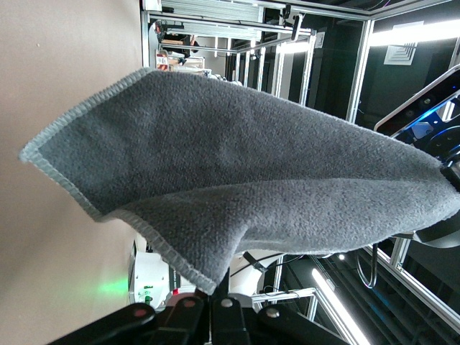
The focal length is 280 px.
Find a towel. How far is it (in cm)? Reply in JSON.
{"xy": [219, 169], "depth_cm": 15.9}
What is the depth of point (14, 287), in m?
0.230
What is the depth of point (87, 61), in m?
0.446
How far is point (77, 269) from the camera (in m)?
0.385
